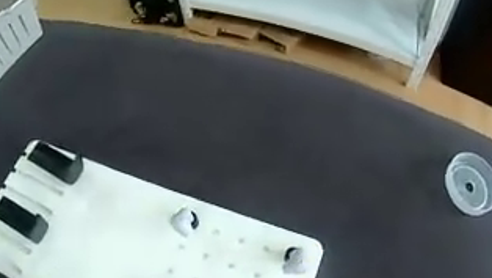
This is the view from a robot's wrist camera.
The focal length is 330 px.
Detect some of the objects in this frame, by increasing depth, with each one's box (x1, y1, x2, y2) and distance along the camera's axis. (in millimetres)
gray plastic knob: [171, 207, 199, 237], 218 mm
gray plastic knob: [284, 247, 306, 275], 224 mm

